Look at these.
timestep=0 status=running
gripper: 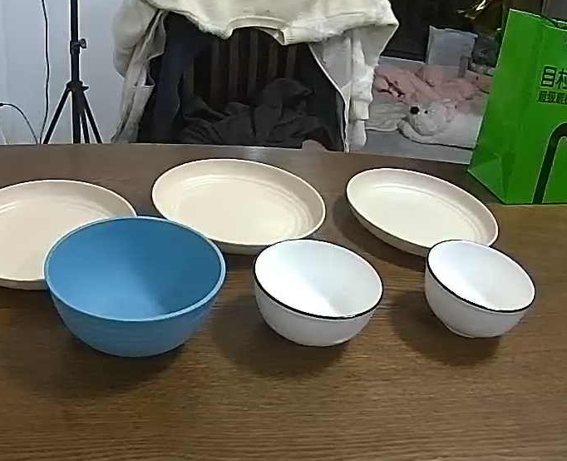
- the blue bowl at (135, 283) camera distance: 22.4 inches.
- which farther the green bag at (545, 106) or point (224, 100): Point (224, 100).
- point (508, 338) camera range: 24.5 inches.
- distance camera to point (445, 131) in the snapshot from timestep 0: 121.7 inches.
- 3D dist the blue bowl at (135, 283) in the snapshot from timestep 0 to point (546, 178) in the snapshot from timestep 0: 26.0 inches.
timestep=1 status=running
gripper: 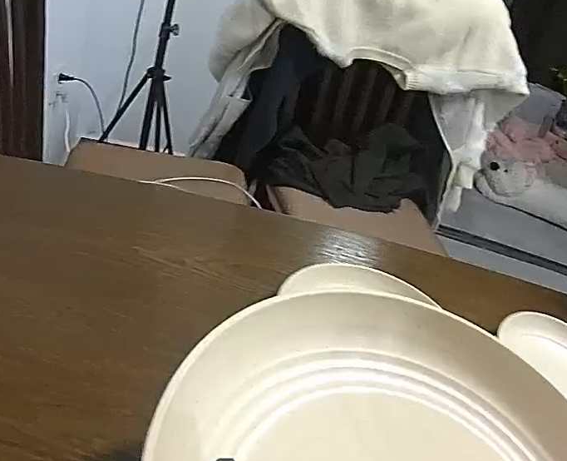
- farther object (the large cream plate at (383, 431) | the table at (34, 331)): The table.
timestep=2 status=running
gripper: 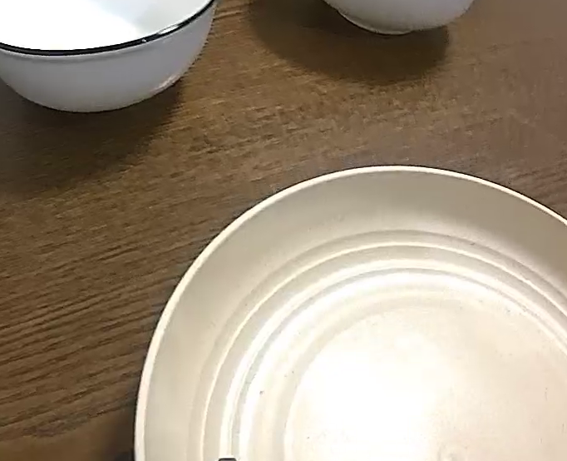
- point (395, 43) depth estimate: 13.8 inches.
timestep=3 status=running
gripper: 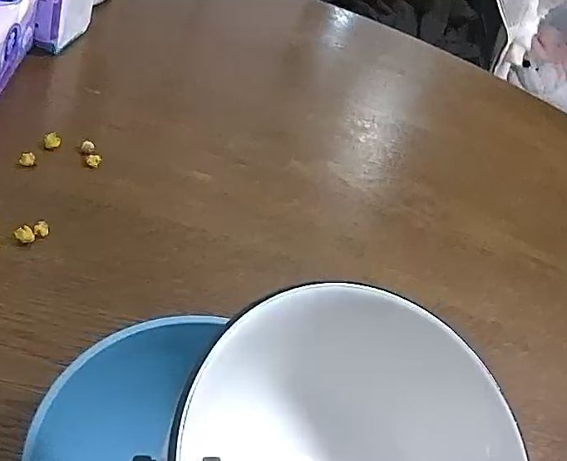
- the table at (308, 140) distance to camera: 20.3 inches.
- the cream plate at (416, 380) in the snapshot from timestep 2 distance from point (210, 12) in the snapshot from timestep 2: 6.7 inches.
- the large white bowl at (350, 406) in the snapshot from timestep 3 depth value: 7.2 inches.
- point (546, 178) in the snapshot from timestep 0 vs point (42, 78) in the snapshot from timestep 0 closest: Point (546, 178) in the snapshot from timestep 0.
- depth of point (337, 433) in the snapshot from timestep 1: 7.8 inches.
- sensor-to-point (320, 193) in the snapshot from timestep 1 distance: 52.4 inches.
